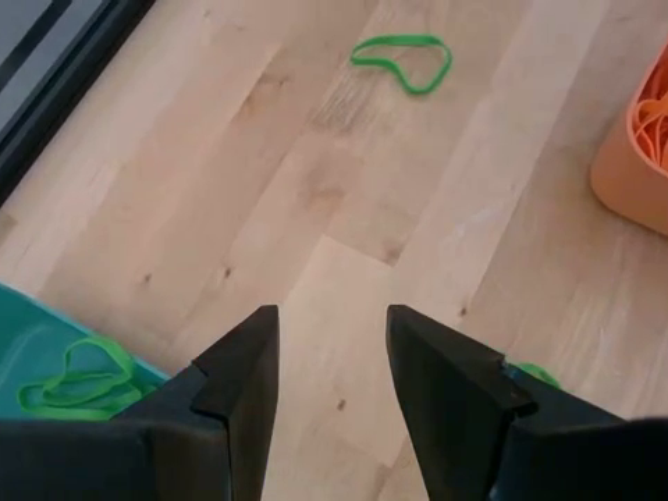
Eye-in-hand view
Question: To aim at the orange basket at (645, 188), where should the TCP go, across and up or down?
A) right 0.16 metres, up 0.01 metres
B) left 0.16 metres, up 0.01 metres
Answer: A) right 0.16 metres, up 0.01 metres

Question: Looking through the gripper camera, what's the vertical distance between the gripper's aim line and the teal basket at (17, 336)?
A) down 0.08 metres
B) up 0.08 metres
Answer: A) down 0.08 metres

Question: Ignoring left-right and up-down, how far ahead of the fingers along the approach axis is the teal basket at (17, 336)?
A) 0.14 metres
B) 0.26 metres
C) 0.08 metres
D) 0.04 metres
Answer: A) 0.14 metres

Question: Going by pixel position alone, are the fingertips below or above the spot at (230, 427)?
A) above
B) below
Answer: A) above

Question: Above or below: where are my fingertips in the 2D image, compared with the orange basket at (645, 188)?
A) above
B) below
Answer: B) below

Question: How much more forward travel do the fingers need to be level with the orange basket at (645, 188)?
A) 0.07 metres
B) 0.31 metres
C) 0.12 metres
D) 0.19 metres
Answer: C) 0.12 metres

